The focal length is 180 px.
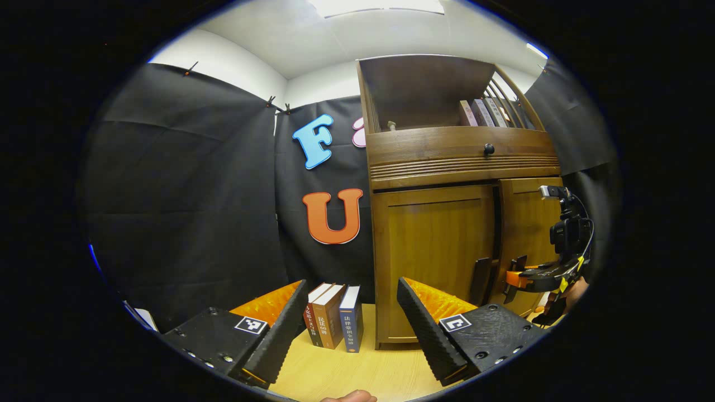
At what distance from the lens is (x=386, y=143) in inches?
14.23

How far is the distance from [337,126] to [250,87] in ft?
3.22

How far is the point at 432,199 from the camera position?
0.34 m

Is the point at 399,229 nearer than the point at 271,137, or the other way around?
the point at 399,229

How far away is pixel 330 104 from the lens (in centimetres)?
89.4

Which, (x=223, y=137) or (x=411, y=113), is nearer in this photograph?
(x=223, y=137)

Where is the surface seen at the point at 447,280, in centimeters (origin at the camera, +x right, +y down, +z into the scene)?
(20.5, 19.9, 33.3)

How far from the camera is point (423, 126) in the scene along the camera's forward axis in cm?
69.3

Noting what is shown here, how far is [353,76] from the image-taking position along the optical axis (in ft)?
4.01

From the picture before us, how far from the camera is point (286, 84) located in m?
1.38

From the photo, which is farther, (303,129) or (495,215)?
(303,129)

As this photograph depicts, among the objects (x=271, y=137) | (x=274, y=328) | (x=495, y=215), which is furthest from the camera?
(x=271, y=137)

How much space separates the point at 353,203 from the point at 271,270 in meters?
0.53

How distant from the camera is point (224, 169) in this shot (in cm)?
56.3

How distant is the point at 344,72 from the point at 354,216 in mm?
1523

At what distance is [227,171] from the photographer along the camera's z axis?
1.884 feet

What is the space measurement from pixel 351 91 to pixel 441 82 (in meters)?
0.92

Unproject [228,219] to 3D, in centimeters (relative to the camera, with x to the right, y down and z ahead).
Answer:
(-49.7, 7.3, 56.5)

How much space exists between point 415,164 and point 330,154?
0.61m

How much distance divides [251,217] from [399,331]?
725mm

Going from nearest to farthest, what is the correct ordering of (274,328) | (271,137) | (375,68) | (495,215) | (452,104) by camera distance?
1. (274,328)
2. (495,215)
3. (375,68)
4. (452,104)
5. (271,137)

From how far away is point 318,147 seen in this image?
874 mm

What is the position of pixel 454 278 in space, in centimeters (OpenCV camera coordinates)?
(22.3, 19.6, 32.9)
